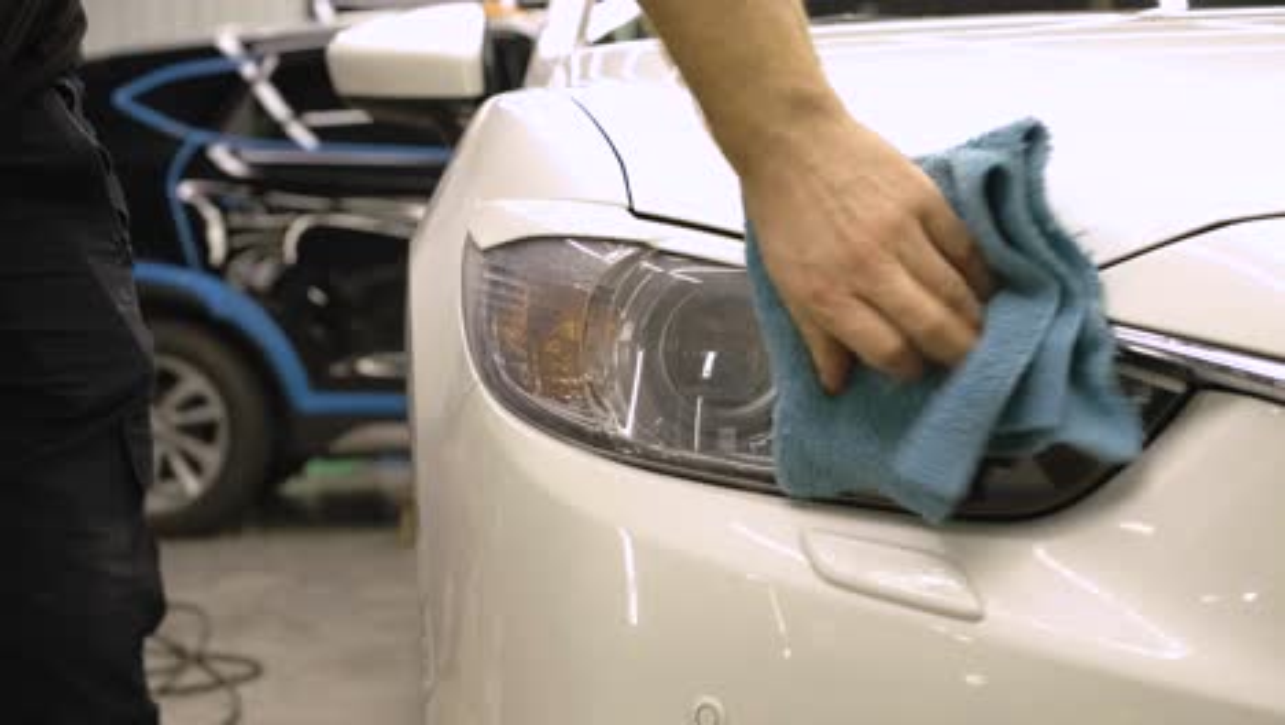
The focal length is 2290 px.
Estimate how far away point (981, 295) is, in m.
1.26
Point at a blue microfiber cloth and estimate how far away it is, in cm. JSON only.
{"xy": [992, 383], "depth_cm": 120.8}
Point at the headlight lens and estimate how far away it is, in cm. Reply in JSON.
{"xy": [690, 366], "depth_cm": 135.6}
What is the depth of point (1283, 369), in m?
1.21
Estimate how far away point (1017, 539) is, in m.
1.25
